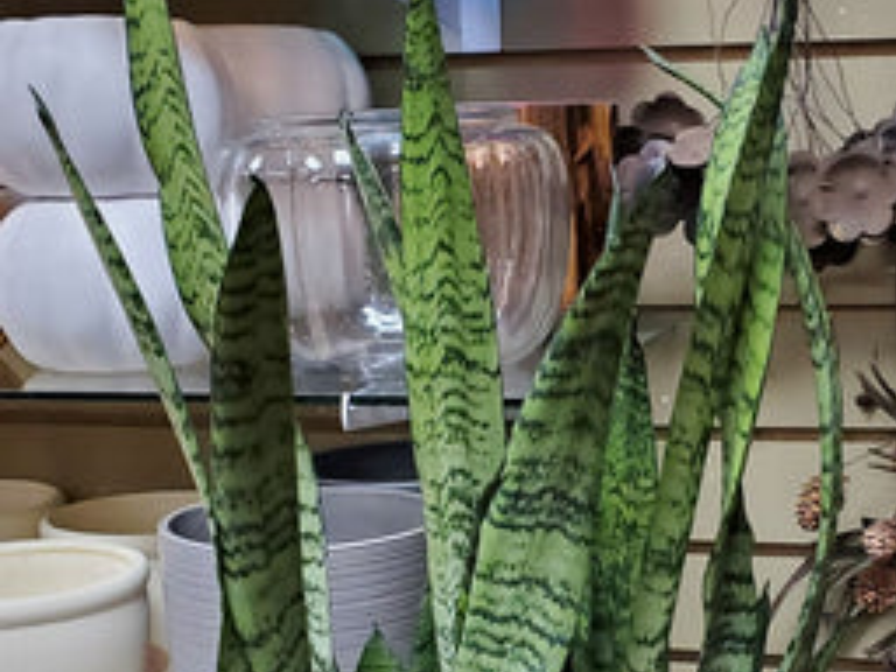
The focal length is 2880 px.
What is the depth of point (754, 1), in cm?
198.4
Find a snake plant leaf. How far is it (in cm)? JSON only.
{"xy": [288, 659], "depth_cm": 139.8}
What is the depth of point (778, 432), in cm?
207.9
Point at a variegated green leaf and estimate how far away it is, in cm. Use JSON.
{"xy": [537, 551], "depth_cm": 142.8}
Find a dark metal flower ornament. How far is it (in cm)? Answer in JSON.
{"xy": [663, 152], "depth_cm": 192.9}
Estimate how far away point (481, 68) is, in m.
2.05
